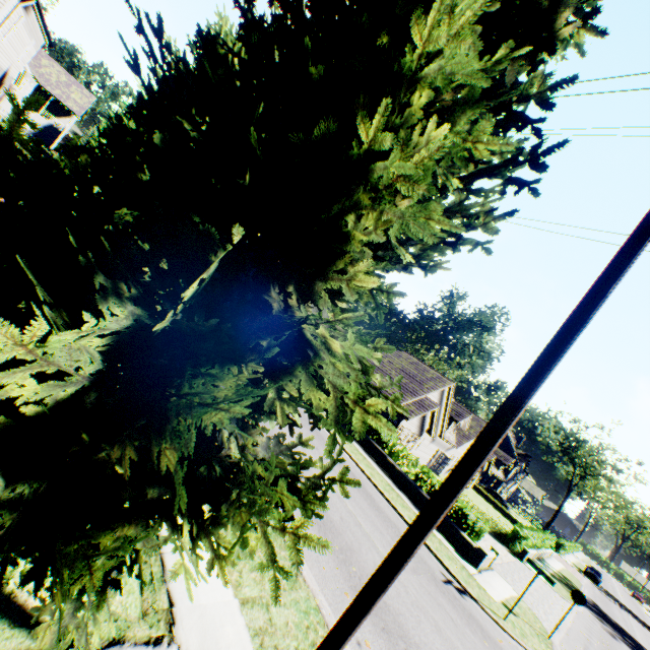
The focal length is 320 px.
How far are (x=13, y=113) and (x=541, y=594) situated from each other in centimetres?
2817

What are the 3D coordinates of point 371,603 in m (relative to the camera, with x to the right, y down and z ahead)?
(0.49, 2.97, 3.47)

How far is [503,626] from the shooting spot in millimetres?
11312

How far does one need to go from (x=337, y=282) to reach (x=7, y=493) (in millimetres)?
3153

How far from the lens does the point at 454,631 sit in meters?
9.02

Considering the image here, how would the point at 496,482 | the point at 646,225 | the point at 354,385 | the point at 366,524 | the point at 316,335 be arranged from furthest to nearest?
the point at 496,482, the point at 366,524, the point at 646,225, the point at 316,335, the point at 354,385

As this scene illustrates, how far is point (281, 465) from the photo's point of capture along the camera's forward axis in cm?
376

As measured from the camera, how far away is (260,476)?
139 inches

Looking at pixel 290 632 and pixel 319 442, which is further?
pixel 319 442

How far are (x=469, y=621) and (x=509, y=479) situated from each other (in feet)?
178

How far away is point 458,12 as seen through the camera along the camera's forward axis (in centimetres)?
292

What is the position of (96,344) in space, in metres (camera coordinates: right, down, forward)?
(-1.74, 0.15, 2.48)

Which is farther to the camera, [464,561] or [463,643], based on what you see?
[464,561]

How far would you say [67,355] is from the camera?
208 cm

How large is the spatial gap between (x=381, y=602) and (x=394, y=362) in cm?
2246

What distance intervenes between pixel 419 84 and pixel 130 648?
646 centimetres

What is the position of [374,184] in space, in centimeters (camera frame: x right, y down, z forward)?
(39, -112, 258)

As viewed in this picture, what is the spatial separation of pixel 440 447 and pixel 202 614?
3213cm

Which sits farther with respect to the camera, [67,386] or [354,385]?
[354,385]

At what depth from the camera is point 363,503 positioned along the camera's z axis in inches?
501

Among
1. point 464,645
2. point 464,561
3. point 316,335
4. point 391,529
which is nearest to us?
point 316,335

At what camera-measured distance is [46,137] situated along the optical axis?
48.6 meters

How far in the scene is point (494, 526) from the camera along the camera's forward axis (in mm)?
28781
